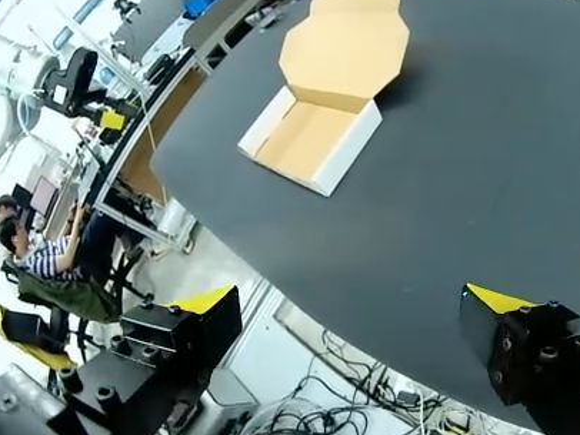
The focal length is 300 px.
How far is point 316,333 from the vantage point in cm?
106.9

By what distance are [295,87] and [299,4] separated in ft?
1.767

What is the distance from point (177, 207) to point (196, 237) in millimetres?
215

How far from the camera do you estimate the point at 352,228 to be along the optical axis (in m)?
0.354

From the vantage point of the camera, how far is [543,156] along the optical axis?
0.786ft

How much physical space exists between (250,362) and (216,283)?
0.527 metres

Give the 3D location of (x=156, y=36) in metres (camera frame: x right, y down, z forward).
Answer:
(-1.397, -1.659, 2.327)

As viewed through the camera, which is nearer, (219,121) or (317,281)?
(317,281)

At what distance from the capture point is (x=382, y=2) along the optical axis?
0.338m

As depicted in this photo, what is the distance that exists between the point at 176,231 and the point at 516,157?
1821 mm

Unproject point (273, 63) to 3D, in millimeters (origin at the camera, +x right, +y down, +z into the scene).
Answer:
(-53, -365, 656)

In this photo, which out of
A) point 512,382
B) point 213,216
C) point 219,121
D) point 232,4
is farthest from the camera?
point 232,4

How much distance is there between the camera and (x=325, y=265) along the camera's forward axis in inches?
13.99

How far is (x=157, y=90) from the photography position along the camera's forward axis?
4.395 feet

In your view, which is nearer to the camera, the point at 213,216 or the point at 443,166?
the point at 443,166

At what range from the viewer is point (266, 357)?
3.687ft

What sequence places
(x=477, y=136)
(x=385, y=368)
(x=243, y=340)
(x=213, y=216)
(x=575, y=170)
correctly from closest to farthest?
(x=575, y=170)
(x=477, y=136)
(x=213, y=216)
(x=385, y=368)
(x=243, y=340)

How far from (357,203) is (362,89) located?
0.162m

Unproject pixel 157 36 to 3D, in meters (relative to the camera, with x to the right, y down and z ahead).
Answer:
(-1.380, -1.657, 2.328)

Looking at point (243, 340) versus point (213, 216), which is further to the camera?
point (243, 340)

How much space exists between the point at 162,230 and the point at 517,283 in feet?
6.002

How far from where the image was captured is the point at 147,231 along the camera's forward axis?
1570mm

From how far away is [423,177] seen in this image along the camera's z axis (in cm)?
32.4
